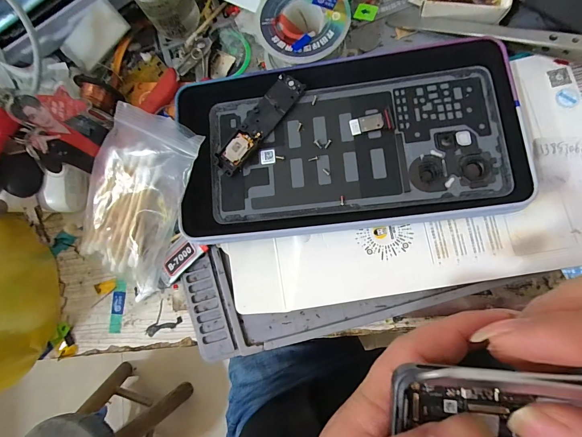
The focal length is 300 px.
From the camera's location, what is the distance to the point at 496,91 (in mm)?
164

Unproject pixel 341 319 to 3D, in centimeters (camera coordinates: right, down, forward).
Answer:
(2.9, 5.9, 17.8)

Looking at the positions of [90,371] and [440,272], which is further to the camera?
[90,371]

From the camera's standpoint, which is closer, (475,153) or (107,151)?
(475,153)

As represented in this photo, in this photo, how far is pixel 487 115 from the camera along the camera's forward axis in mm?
164

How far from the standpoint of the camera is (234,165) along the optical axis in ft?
0.578

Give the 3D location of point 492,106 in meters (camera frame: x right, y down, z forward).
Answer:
(0.109, -0.061, 0.164)

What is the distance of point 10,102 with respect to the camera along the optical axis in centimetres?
16.9

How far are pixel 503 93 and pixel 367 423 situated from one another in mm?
174

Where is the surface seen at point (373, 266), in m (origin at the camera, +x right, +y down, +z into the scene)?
(0.046, 0.027, 0.169)

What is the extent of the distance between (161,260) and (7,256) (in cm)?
10.4

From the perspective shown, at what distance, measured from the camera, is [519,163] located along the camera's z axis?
0.510 ft

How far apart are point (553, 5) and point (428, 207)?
5.23 inches

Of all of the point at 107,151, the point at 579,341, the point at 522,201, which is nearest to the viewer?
the point at 579,341

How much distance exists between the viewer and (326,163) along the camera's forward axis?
0.564 feet

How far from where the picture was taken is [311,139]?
0.176 meters

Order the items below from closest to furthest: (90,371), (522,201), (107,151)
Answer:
(522,201) < (107,151) < (90,371)

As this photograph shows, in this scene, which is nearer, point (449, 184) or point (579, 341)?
point (579, 341)

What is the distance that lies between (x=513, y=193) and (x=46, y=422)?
98.6cm

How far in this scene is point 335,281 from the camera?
0.172 m

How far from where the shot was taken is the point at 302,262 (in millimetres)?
176

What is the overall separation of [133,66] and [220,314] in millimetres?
191

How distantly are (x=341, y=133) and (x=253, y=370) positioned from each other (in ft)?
1.115
